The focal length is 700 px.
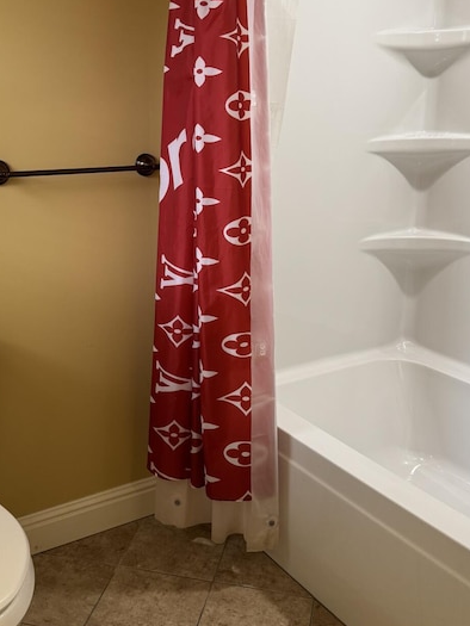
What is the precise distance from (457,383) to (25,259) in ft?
4.86

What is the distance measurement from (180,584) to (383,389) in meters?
0.99

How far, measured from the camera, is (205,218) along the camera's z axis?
6.02 feet

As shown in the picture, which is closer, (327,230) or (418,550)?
(418,550)

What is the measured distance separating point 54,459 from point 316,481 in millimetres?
822

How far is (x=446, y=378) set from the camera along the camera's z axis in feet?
8.11

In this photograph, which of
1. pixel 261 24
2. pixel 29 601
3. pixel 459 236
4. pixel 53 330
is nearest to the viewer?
pixel 29 601

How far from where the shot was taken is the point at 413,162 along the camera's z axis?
2501 millimetres

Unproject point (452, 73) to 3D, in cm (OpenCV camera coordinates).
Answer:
(74, -81, 239)

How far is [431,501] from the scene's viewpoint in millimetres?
1663

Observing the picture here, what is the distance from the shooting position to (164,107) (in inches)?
74.5

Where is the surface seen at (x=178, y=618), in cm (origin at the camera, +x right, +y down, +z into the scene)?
(-16, 83, 194)

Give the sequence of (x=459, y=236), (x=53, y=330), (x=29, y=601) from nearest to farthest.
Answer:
(x=29, y=601) → (x=53, y=330) → (x=459, y=236)

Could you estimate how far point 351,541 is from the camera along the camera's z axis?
71.5 inches

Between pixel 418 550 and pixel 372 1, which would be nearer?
pixel 418 550

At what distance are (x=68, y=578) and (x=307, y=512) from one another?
0.74 meters

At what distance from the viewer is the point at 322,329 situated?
2.47 metres

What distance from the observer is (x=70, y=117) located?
6.39 ft

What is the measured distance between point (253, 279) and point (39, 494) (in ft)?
3.17

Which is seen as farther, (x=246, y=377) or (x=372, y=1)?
(x=372, y=1)

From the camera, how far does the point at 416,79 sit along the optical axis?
2.44 metres

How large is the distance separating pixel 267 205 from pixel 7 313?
795mm

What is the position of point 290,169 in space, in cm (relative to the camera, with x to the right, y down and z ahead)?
(18, -46, 227)
